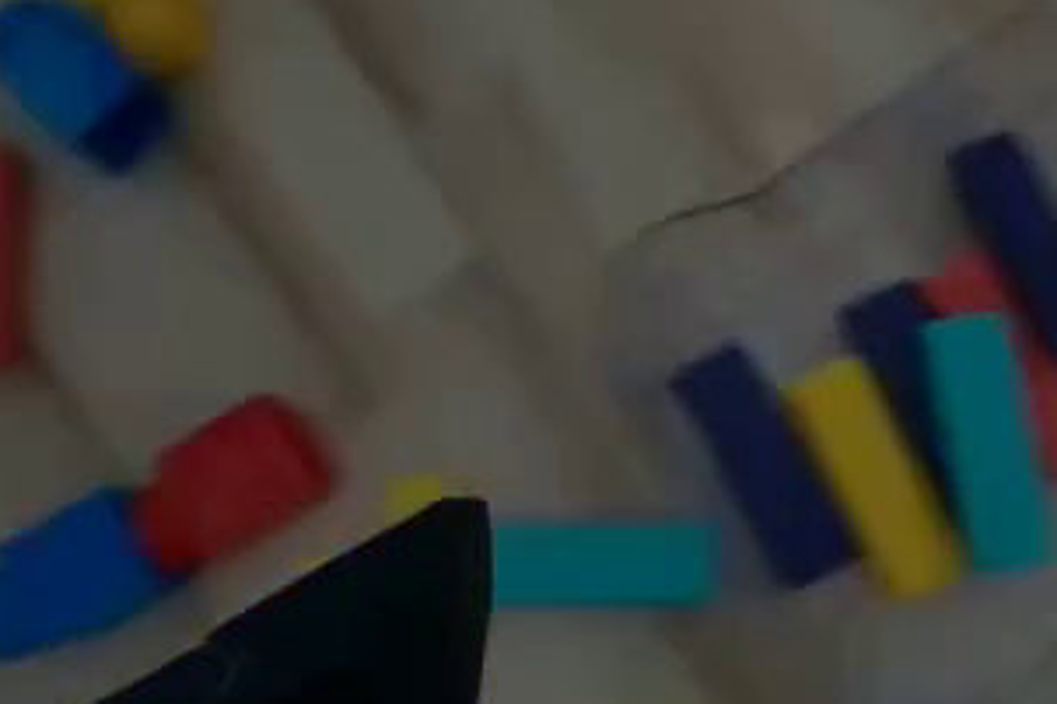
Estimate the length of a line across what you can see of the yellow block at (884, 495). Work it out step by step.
Actual size ≈ 7.4 cm
Endpoints: (818, 368), (933, 589)
Apparent size = √((933 - 818)² + (589 - 368)²) = 249 px
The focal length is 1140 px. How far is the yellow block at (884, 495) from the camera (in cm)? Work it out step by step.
Depth = focal length · actual size / apparent size = 1140 · 7.4 / 249 = 33.9 cm
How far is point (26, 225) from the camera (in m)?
0.38
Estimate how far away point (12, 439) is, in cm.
36.3
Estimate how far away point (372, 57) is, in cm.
39.1
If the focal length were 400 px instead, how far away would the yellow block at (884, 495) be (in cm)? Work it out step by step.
Depth = focal length · actual size / apparent size = 400 · 7.4 / 249 = 11.9 cm
